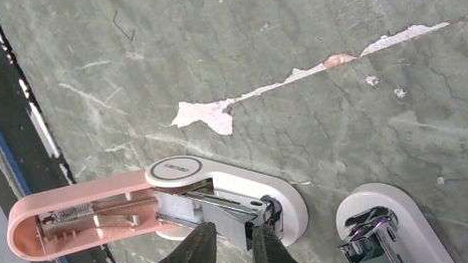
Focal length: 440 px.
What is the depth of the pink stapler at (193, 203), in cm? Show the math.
Physical span ≈ 10.8 cm
Opposite edges: (10, 214), (301, 198)
Apparent span = sqrt((301 - 10)^2 + (214 - 198)^2) = 291 px
Distance = focal length * physical span / apparent span = 440 * 10.8 / 291 = 16.3 cm
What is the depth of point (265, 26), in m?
0.143
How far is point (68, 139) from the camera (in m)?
0.245
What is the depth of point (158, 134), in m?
0.198
